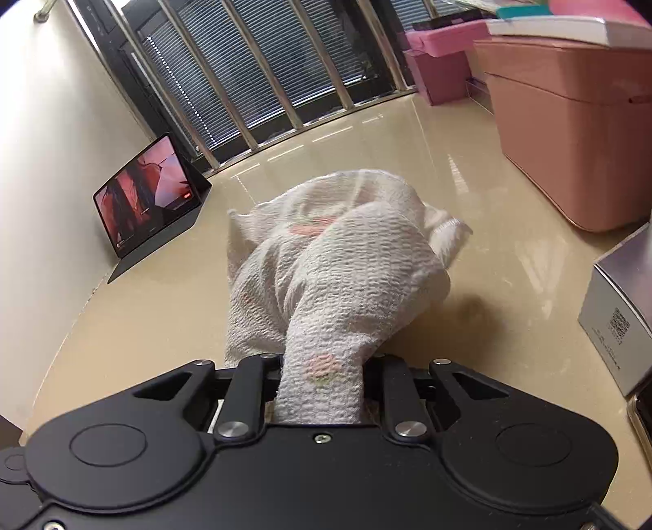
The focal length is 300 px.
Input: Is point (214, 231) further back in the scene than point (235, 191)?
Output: no
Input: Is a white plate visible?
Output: no
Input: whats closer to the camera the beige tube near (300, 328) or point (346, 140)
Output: no beige tube visible
